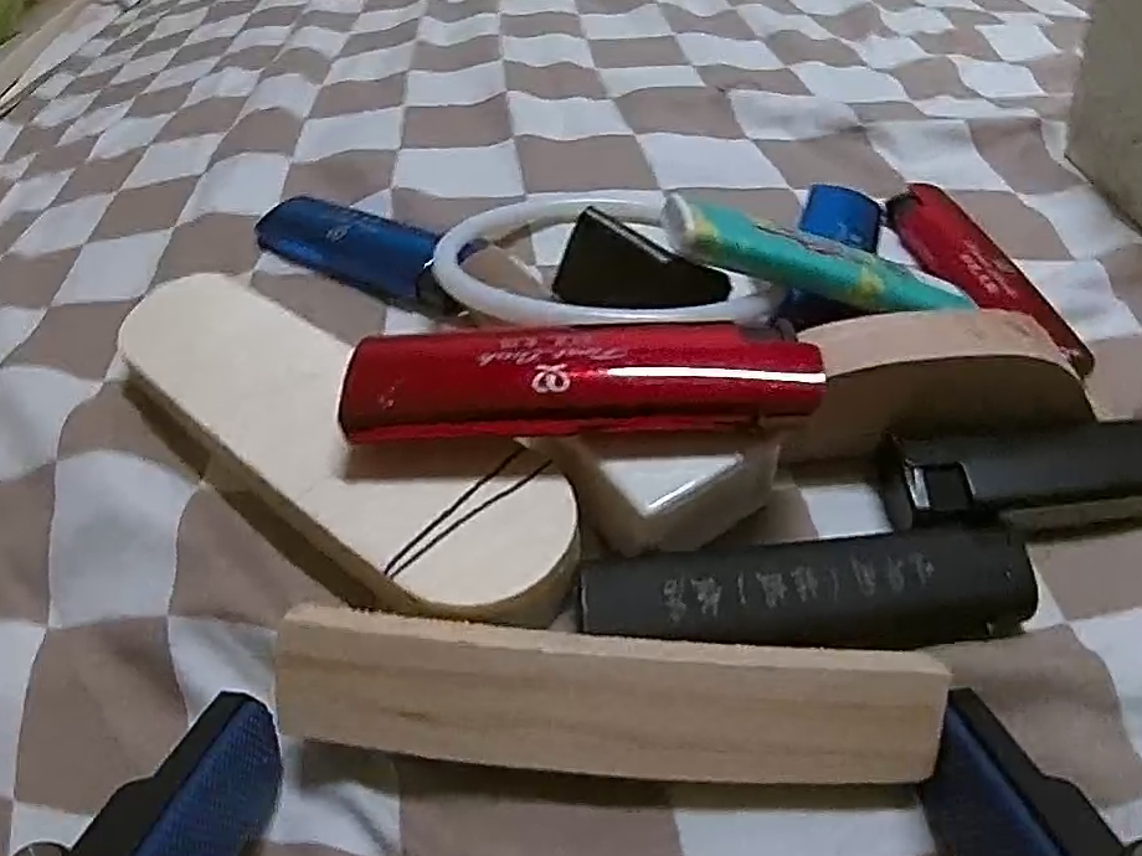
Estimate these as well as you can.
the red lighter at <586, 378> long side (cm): 8.1
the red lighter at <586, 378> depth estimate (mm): 122
